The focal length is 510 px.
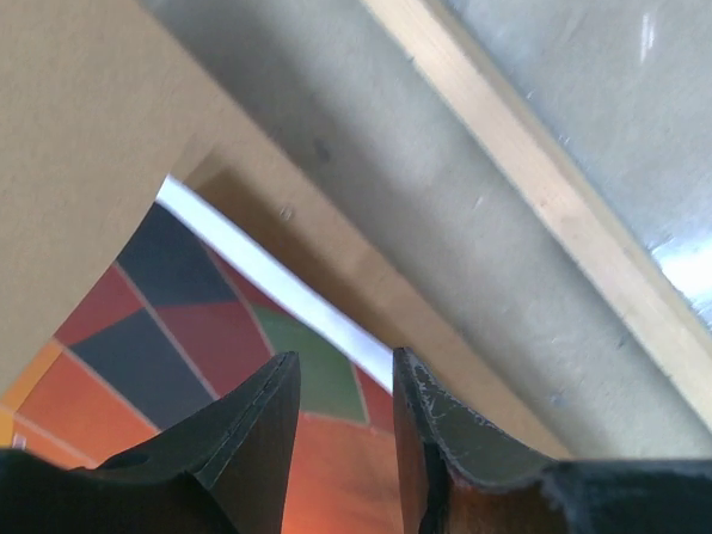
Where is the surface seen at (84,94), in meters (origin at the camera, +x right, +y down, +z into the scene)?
(-0.088, -0.056, 0.168)

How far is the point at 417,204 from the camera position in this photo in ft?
0.654

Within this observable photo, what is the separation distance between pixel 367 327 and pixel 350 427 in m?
0.045

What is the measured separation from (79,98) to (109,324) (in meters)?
0.083

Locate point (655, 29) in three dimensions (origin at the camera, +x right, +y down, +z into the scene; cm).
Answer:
(9.7, -7.7, 16.3)

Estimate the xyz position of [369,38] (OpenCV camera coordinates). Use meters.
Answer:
(0.005, -0.083, 0.187)

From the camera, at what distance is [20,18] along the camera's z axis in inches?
6.42

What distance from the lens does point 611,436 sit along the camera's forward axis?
20.3 centimetres

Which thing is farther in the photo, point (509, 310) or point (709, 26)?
point (509, 310)

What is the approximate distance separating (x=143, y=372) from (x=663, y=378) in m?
0.203

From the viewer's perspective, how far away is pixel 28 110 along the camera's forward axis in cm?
17.4

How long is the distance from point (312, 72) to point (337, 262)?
0.077m

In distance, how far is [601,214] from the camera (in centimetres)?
17.3

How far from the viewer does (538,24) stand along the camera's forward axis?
0.562ft

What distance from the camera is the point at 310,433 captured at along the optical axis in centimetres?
20.3

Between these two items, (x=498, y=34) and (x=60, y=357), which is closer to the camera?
(x=498, y=34)

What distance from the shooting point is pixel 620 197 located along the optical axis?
0.179 metres

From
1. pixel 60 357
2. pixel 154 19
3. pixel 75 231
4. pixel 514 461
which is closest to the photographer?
pixel 514 461

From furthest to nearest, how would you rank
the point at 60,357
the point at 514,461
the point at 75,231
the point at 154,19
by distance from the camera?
the point at 60,357
the point at 75,231
the point at 154,19
the point at 514,461

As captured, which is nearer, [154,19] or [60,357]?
[154,19]

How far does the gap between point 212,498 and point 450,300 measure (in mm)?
154

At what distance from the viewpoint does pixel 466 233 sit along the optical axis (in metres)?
0.197

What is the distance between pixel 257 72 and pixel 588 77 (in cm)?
12.2
